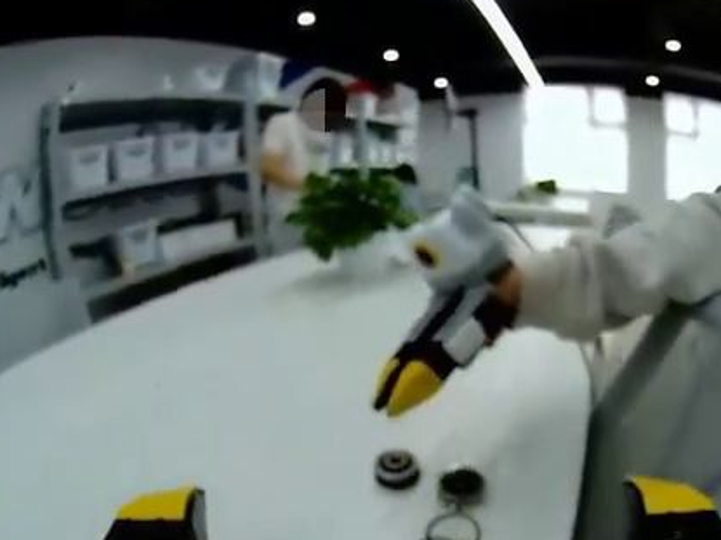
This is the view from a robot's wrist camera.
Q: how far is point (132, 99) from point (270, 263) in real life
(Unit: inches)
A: approx. 59.5 in
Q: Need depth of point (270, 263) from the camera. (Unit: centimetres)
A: approx. 143.1 cm
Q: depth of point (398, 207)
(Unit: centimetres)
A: approx. 94.8 cm
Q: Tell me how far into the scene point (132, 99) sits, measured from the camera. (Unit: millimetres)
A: approx. 1765 mm
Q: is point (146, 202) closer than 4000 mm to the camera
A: yes
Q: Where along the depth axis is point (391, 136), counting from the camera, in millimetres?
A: approx. 4418 mm
